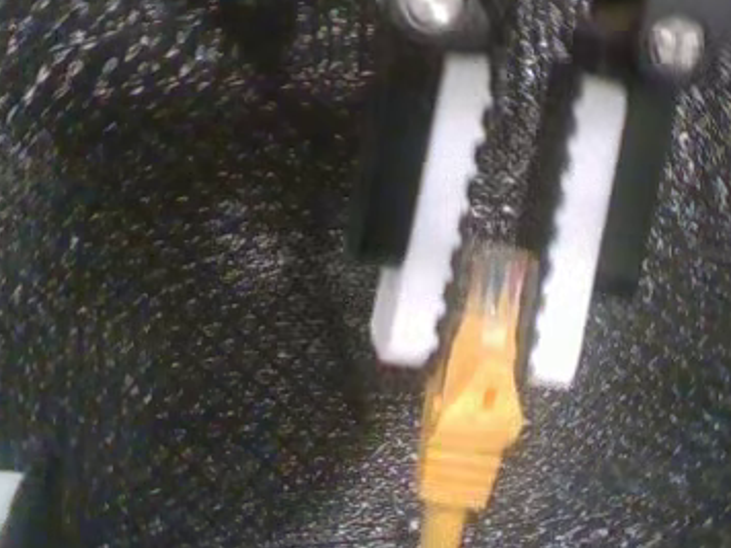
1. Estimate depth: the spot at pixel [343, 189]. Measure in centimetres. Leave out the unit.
46.1
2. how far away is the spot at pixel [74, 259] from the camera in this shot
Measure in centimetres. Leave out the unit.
45.4
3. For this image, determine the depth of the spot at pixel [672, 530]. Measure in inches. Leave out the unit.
18.1
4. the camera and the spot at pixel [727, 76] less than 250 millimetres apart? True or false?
false
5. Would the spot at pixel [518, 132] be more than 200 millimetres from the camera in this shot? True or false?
true
